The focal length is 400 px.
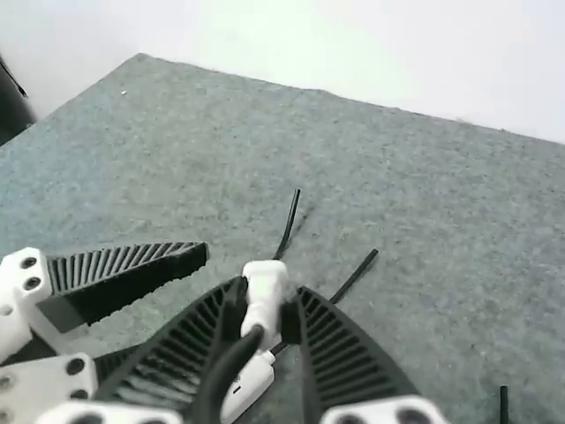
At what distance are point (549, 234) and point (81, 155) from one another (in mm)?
538

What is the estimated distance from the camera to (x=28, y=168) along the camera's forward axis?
51.6cm

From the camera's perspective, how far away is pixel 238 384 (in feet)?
0.926

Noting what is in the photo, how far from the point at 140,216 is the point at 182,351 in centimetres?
37.1

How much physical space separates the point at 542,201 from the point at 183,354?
0.396 metres

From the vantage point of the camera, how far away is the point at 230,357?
0.092 metres

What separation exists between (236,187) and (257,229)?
67mm

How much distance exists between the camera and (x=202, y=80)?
609mm

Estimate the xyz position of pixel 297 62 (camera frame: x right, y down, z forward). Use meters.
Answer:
(0.007, -0.203, 0.539)

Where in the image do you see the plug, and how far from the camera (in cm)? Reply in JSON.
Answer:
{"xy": [262, 281], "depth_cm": 11.8}

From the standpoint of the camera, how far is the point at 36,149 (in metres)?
0.542

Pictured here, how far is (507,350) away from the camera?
295 millimetres

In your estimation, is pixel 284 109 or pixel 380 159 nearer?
pixel 380 159

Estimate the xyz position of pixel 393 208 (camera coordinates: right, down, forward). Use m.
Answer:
(0.102, -0.004, 0.398)

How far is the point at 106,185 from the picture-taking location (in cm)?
47.6

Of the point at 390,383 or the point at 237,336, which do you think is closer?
the point at 390,383

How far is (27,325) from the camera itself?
13.4cm

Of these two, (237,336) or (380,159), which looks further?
(380,159)
